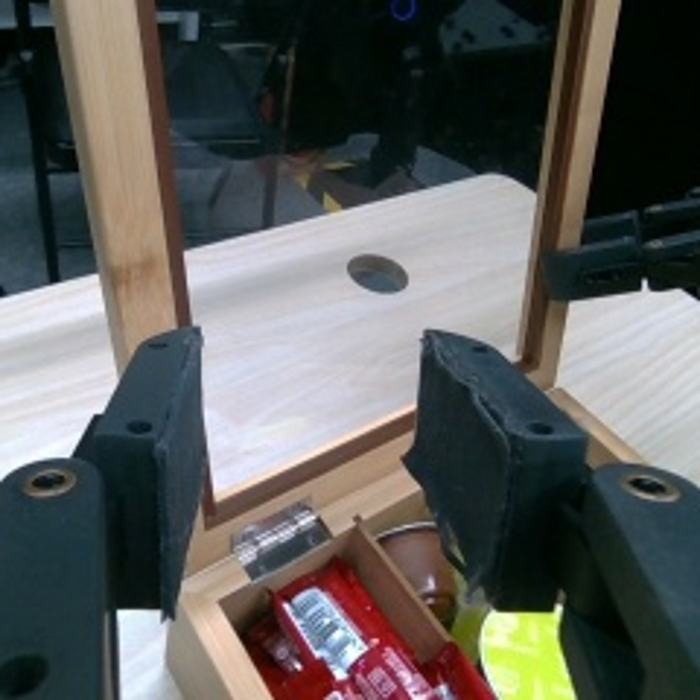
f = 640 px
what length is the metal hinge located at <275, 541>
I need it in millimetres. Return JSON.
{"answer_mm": 37}
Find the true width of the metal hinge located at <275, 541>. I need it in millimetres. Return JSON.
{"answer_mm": 18}
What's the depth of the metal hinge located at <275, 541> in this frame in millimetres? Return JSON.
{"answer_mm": 247}
